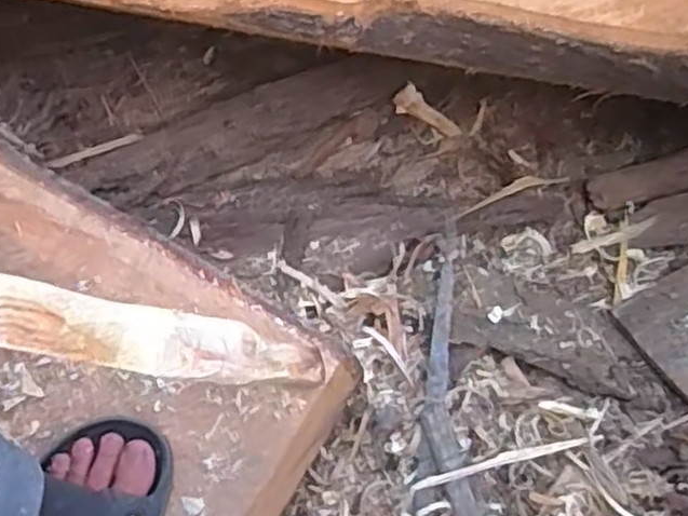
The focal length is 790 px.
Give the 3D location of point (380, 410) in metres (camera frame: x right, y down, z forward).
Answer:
(0.038, 0.156, 0.801)

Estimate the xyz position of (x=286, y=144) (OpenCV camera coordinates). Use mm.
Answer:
(-68, -135, 935)

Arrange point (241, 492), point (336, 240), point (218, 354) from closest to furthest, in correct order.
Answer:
point (218, 354), point (241, 492), point (336, 240)

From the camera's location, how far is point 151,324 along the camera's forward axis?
410mm

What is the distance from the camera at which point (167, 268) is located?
0.66m

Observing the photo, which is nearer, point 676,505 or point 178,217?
point 676,505

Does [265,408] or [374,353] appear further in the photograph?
[374,353]

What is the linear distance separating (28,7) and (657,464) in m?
1.00

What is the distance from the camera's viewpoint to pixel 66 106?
102.2 centimetres

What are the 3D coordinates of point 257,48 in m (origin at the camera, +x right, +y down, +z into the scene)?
(-0.111, -0.270, 1.016)

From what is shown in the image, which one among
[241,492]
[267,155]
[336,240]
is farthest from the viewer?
[267,155]

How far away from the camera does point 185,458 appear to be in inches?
24.79

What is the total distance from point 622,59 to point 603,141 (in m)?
0.26

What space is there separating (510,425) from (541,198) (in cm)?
25.6

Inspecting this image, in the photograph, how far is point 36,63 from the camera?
105.0cm

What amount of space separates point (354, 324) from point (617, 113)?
406 mm

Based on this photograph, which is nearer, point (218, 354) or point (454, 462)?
point (218, 354)

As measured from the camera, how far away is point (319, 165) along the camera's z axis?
0.93m

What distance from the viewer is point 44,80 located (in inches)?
41.10

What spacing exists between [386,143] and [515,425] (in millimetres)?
359

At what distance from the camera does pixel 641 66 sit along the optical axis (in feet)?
2.22

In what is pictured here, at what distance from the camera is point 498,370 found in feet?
2.69

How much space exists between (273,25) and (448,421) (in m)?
0.42
